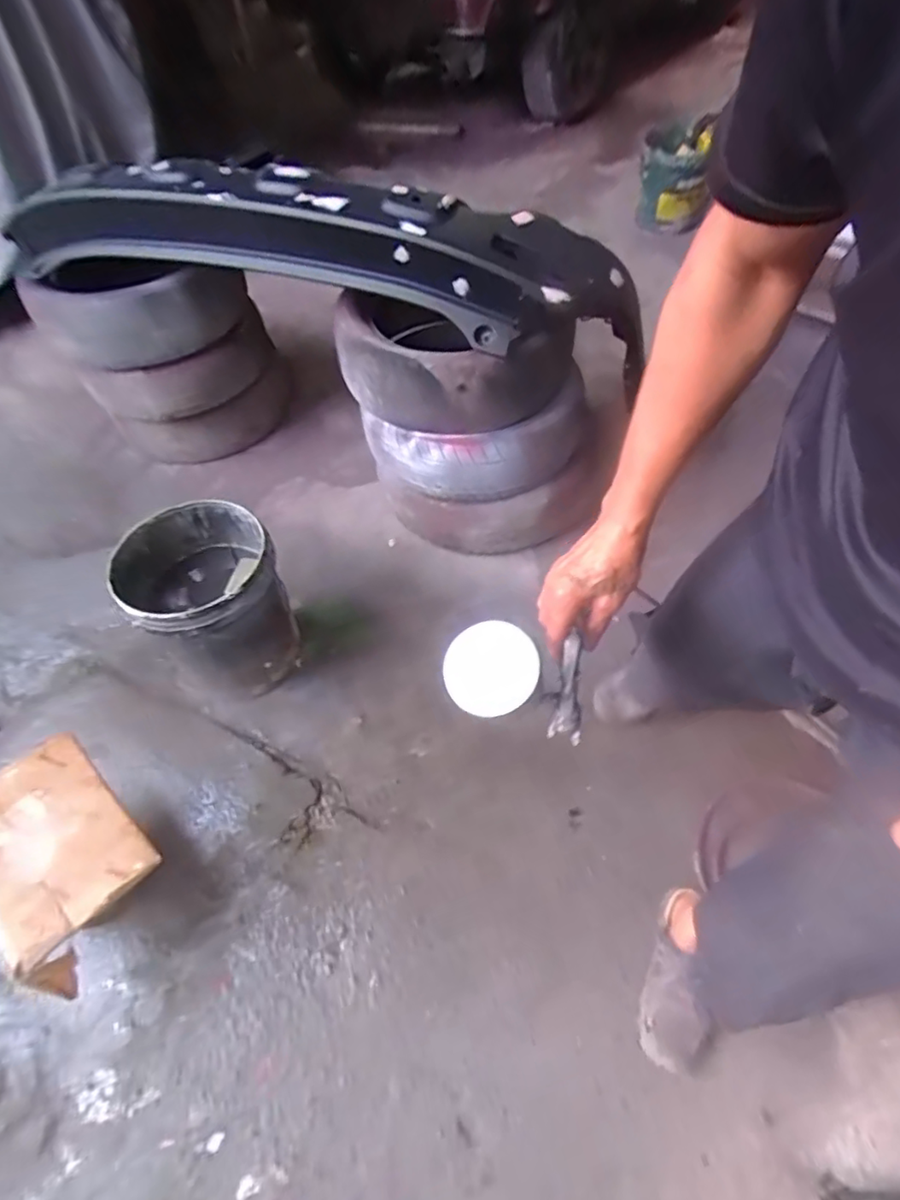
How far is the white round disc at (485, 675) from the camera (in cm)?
50.7
